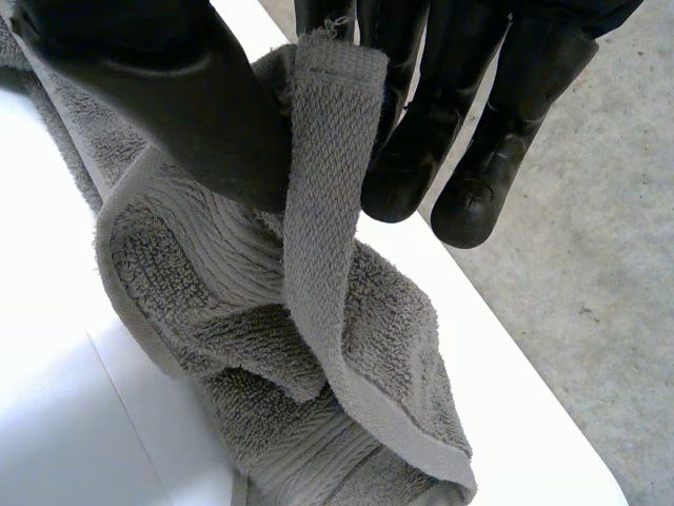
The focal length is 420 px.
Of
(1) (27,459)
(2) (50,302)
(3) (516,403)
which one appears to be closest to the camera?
(1) (27,459)

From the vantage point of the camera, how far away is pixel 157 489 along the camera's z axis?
18.6 cm

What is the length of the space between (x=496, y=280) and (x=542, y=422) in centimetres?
20.2

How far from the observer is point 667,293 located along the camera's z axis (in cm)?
51.7

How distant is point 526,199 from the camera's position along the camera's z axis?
0.590 metres

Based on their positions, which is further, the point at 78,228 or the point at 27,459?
the point at 78,228

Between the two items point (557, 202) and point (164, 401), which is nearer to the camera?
point (164, 401)

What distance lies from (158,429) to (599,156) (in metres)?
0.585

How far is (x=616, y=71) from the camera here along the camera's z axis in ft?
1.687

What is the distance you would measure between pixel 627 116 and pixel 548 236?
0.175 meters

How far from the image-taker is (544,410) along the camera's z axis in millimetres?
547

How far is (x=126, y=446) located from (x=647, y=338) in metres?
0.610

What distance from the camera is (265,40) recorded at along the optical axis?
0.702m

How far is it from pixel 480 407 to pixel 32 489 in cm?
39.3

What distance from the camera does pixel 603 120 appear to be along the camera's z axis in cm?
52.8

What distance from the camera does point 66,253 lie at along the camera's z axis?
222mm

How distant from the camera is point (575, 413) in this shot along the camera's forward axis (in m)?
0.591

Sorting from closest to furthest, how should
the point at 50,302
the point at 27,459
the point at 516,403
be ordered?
the point at 27,459, the point at 50,302, the point at 516,403

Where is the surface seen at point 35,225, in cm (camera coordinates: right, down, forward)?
(-15.9, -1.3, 21.9)

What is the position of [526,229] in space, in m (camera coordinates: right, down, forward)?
(0.278, -0.029, 0.595)

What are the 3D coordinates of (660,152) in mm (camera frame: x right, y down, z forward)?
(400, -119, 501)

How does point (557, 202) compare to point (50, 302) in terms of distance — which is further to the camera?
point (557, 202)
